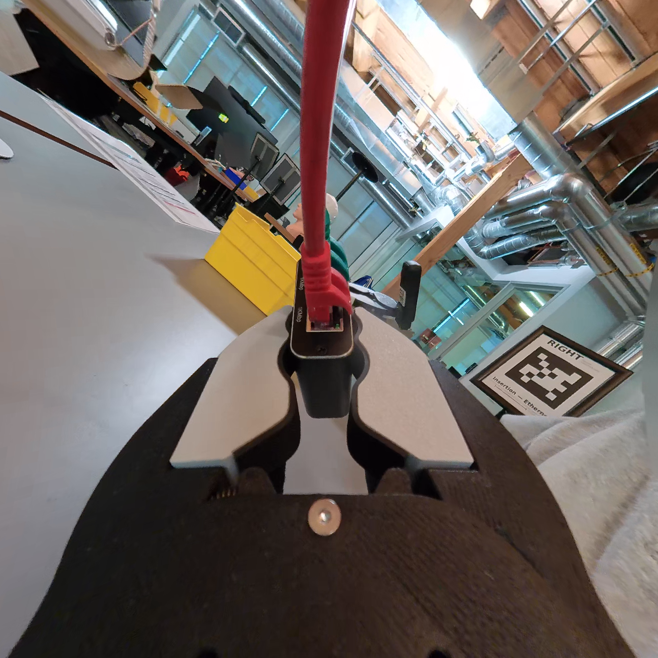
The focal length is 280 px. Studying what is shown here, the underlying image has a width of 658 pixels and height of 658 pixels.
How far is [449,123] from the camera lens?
3.712 metres

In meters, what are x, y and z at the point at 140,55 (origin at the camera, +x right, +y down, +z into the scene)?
(-0.186, -0.269, 0.271)

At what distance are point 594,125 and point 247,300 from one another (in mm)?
2952

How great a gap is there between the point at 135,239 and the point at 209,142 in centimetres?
439.1

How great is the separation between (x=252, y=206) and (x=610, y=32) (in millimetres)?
3276

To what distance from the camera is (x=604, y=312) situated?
271.1cm

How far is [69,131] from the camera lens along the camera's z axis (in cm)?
43.2

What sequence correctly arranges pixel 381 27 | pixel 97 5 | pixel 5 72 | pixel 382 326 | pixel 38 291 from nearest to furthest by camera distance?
pixel 382 326 → pixel 38 291 → pixel 97 5 → pixel 5 72 → pixel 381 27

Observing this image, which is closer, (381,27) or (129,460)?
(129,460)

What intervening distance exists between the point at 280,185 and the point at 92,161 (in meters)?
2.091

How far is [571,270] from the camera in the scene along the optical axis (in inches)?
118.86

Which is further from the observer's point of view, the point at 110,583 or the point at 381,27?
the point at 381,27

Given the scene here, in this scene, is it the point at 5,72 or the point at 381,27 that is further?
the point at 381,27

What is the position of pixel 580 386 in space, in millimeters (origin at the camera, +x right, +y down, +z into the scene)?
(700, 160, 767)

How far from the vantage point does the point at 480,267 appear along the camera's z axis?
4.226 metres

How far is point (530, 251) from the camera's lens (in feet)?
12.251

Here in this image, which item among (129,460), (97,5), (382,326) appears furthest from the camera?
(97,5)

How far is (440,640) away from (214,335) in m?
0.285

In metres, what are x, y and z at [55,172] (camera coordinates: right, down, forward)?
(-0.296, -0.170, 0.299)

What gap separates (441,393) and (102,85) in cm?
289.8

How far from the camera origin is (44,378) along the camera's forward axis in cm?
13.5

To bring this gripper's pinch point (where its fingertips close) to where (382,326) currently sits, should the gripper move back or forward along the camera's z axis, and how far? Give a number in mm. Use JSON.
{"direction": "back", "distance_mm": 35}

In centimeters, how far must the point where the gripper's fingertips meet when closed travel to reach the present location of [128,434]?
12.2

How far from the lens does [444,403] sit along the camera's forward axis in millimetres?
77

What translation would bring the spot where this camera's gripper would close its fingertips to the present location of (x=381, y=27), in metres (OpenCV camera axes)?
(0.667, -3.833, 3.371)

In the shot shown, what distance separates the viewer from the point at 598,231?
214.1 centimetres

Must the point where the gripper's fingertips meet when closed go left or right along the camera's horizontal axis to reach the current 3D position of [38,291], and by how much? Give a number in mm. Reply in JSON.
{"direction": "left", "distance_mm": 176}
